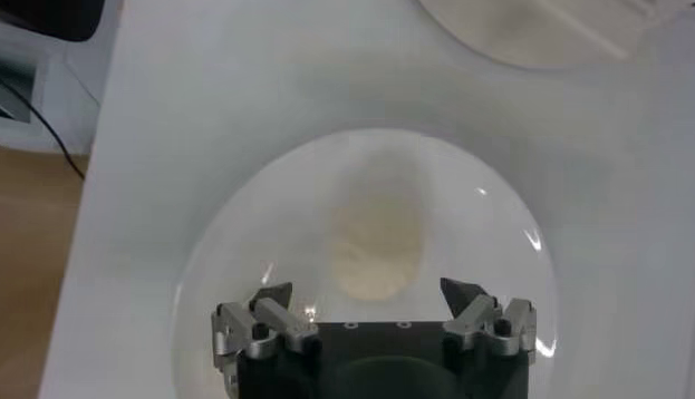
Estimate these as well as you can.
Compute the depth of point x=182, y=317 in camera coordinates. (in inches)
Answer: 10.1 inches
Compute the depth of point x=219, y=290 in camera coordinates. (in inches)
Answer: 10.5 inches
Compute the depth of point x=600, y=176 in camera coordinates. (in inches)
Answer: 13.8 inches
